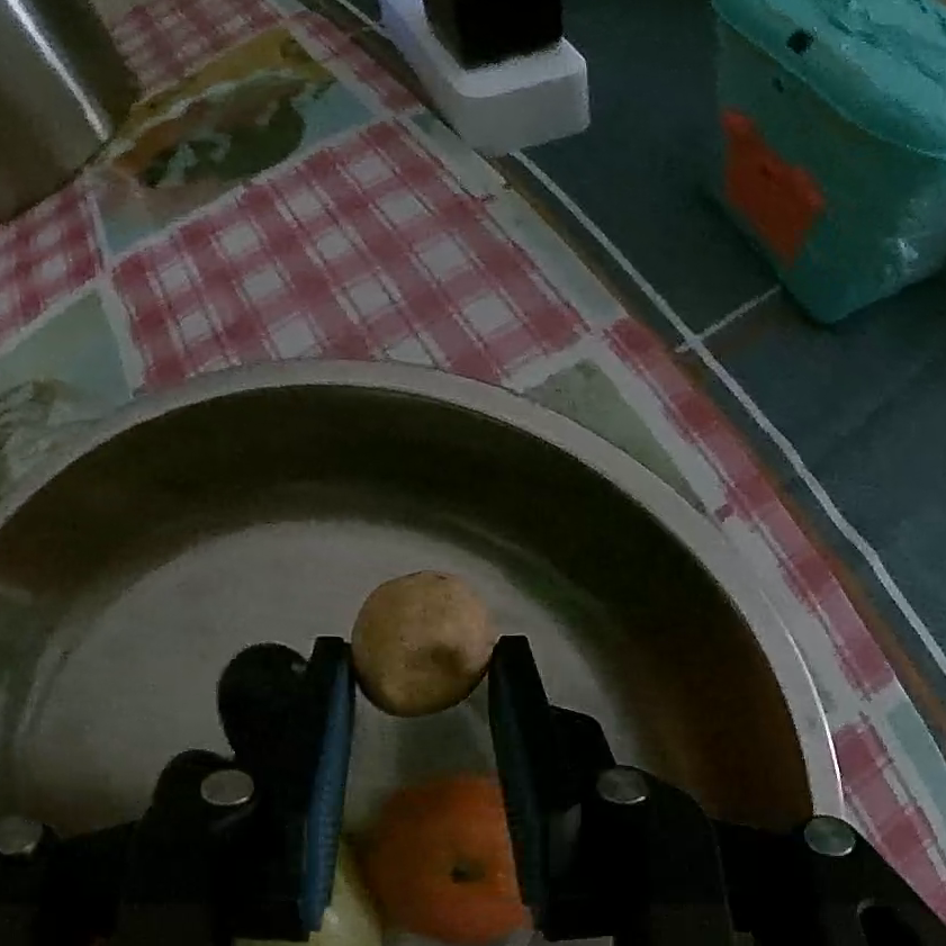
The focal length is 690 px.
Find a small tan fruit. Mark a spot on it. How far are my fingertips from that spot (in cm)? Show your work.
Where the fingertips would meet: at (418, 670), depth ≈ 12.9 cm
Small tan fruit: at (425, 641), depth ≈ 11.2 cm
Forward = object depth - fingertip depth = 11.2 - 12.9 = -1.7 cm
Right of the fingertips ≈ 0.1 cm
Down from the fingertips ≈ -1.0 cm
Distance = √(forward² + right² + down²) = √((-1.7)² + 0.1² + (-1.0)²) = 2.0 cm
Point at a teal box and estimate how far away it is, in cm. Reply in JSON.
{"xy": [854, 135], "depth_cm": 12.1}
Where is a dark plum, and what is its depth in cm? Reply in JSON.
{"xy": [258, 686], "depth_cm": 14.7}
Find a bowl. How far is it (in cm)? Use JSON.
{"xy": [303, 406], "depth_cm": 16.5}
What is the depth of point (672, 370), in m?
0.183
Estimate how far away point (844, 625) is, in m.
0.148
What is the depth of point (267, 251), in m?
0.226
